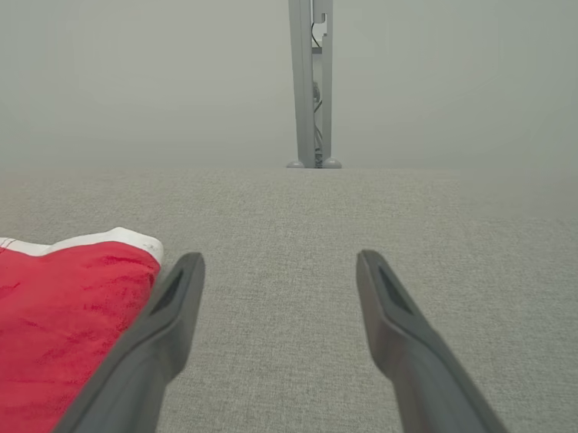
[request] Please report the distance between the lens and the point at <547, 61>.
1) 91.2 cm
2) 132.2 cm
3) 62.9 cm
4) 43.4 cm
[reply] 3
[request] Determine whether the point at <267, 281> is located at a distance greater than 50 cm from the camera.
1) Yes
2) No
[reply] 2
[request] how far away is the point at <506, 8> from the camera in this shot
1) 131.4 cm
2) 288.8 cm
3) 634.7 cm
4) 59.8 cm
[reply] 4
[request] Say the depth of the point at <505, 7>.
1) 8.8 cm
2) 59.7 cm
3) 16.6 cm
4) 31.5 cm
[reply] 2
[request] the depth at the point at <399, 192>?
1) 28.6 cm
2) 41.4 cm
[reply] 2
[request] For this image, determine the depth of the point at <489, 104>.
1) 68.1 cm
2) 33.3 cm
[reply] 1
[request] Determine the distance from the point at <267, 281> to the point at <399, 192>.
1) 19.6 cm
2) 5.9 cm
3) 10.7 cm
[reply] 1
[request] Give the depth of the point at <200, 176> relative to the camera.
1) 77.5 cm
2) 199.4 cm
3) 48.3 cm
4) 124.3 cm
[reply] 3
